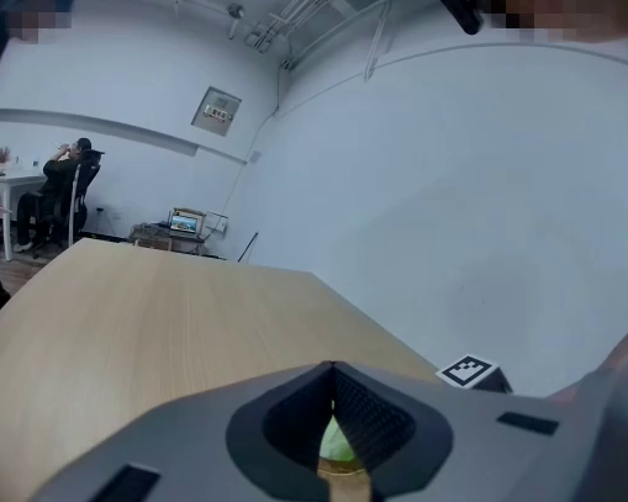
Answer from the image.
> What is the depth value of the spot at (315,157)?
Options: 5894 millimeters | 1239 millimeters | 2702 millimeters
1239 millimeters
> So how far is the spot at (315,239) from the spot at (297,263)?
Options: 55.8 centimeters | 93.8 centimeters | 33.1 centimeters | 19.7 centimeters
19.7 centimeters
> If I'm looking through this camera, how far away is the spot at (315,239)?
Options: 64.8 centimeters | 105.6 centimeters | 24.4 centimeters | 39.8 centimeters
105.6 centimeters
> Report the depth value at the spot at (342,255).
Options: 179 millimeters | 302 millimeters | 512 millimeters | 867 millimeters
867 millimeters
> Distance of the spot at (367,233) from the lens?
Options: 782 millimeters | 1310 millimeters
782 millimeters
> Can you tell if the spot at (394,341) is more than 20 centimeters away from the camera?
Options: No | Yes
Yes
